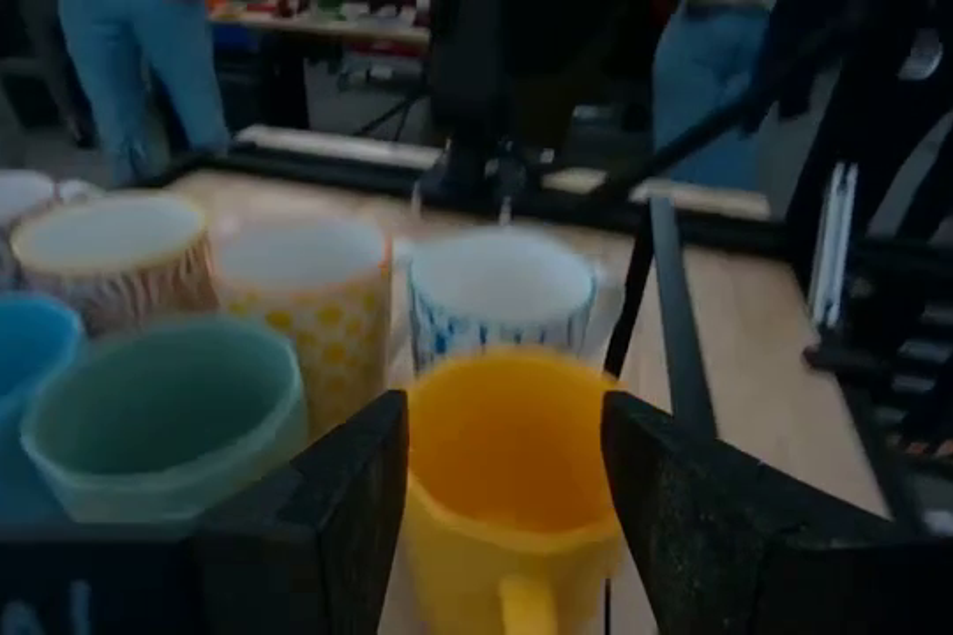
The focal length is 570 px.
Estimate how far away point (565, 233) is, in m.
0.650
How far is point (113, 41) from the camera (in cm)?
177.1
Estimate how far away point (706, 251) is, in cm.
62.2
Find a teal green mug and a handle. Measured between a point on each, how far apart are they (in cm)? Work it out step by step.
Teal green mug: pixel (166, 422), depth ≈ 24.4 cm
Handle: pixel (523, 591), depth ≈ 15.5 cm
Offset in the image plane ≈ 14.7 cm
Depth offset = 24.4 - 15.5 = 8.9 cm
Distance = √(offset in the image plane² + depth offset²) = √(14.7² + 8.9²) = 17.2 cm
